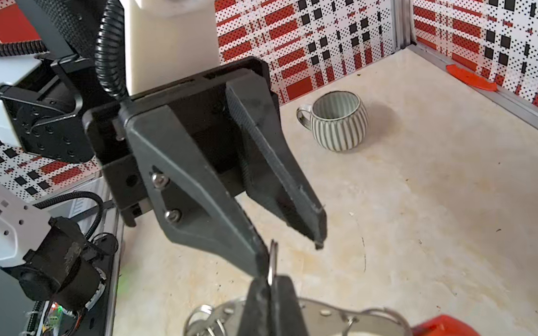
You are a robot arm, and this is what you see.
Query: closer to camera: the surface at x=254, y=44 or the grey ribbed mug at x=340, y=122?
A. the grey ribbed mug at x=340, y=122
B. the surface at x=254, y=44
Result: A.
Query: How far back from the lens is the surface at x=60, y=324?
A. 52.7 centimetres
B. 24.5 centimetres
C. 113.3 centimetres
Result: A.
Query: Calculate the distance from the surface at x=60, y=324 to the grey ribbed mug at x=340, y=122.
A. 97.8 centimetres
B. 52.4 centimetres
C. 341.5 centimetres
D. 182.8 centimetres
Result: B.
